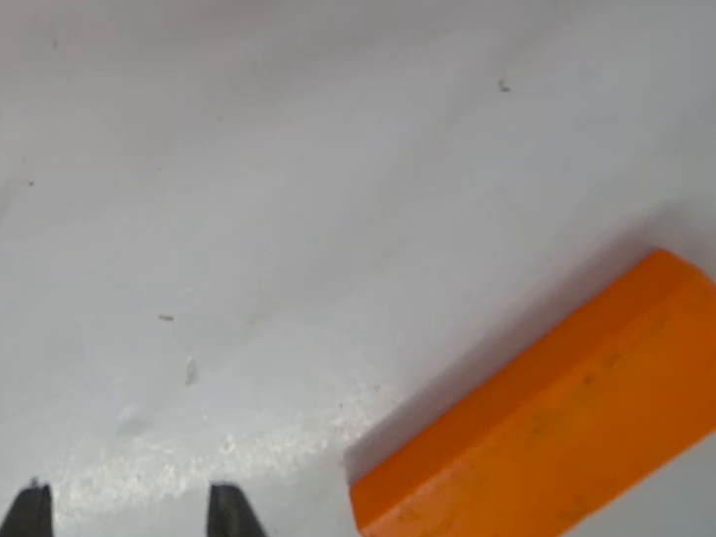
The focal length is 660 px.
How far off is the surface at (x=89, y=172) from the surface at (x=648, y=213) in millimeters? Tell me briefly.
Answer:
Best guess: 126 mm.
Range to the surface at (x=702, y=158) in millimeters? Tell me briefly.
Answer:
Maybe 172 mm.
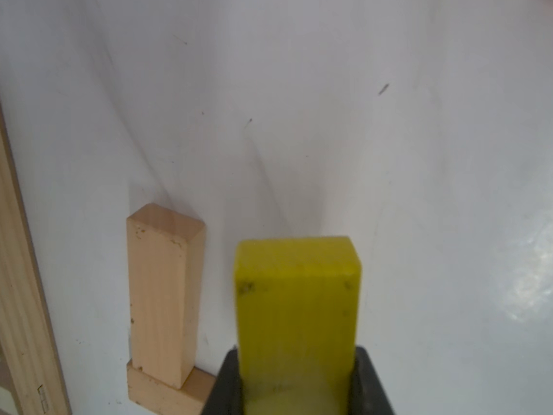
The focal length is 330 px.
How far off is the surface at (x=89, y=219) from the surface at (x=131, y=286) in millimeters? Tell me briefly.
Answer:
Best guess: 42 mm.
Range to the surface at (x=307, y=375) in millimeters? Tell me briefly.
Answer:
Maybe 84 mm.
